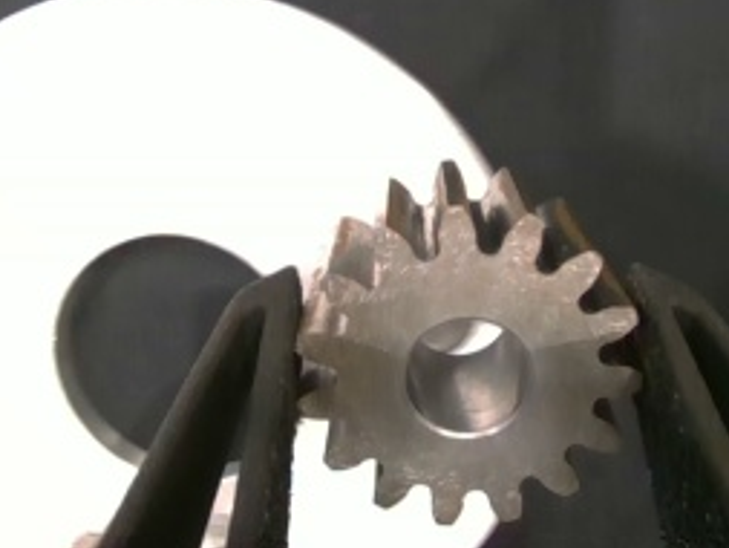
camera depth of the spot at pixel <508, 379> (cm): 11.1
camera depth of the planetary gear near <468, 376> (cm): 11.5
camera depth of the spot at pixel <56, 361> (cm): 18.2
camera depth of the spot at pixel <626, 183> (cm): 16.8
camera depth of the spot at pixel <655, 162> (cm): 16.6
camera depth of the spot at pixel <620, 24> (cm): 16.2
